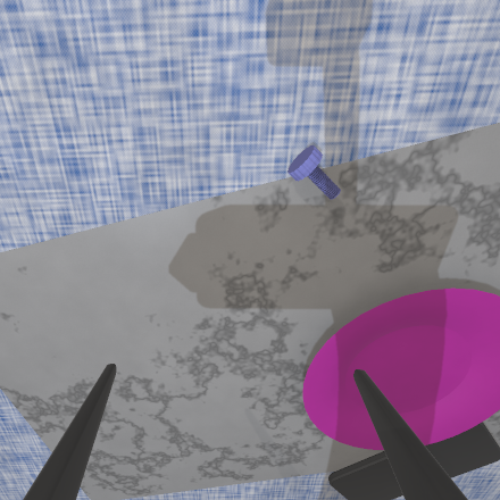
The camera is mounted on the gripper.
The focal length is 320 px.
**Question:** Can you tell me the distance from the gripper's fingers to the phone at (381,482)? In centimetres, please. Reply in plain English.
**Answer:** Straight-line range from the fingertips to the phone at (381,482): 31.2 centimetres.

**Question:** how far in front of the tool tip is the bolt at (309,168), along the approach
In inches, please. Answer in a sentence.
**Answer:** The along-axis distance from the fingertips to the bolt at (309,168) works out to 3.1 inches.

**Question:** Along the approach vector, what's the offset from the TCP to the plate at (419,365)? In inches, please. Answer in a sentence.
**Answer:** Only counting the approach direction, the plate at (419,365) is forward of the fingertip plane by 3.8 inches.

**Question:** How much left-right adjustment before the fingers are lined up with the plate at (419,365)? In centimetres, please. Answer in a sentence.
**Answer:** Lining my fingers up with the plate at (419,365) takes a sideways move of 16.0 centimetres right.

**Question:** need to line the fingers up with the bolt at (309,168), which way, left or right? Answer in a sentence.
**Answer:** In the photo, the bolt at (309,168) is found to the right of the gripper.

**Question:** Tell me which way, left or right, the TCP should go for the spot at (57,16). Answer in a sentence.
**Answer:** In the photo, the spot at (57,16) is found to the left of the gripper.

